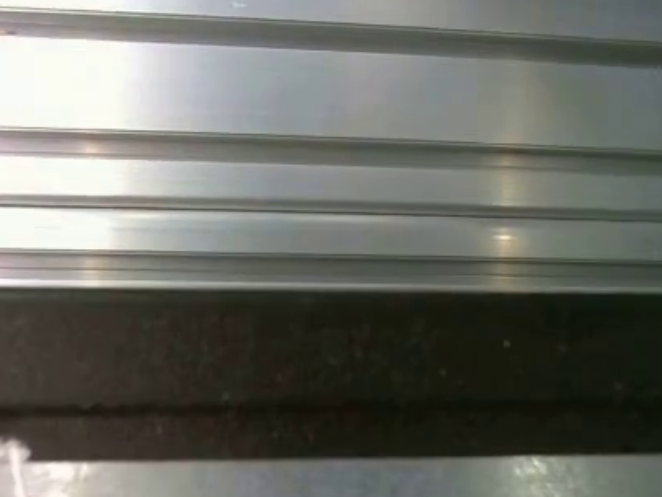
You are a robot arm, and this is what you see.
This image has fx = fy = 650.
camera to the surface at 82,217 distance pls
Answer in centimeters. About 22.5 centimeters.
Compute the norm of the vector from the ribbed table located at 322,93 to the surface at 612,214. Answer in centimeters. roughly 11.9 centimeters
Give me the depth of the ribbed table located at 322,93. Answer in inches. It's about 9.3 inches away.
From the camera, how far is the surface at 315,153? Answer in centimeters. Depth: 23.6 centimeters.
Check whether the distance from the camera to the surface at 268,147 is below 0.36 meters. yep
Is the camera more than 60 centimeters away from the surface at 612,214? nope
